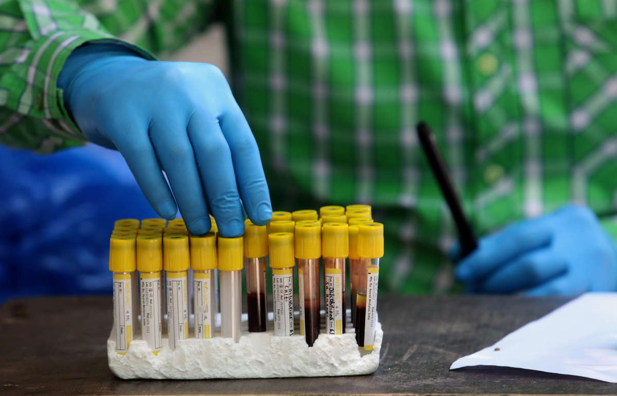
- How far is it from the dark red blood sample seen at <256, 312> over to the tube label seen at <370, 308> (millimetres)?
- roughly 74 mm
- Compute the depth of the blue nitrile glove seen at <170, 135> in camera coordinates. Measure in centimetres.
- roughly 54.0 cm
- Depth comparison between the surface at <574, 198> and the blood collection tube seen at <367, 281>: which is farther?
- the surface at <574, 198>
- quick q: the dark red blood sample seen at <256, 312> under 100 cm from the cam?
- yes
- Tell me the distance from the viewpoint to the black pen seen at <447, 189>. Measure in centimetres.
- roughly 67.8 cm
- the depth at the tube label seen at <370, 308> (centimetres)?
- roughly 54.0 cm
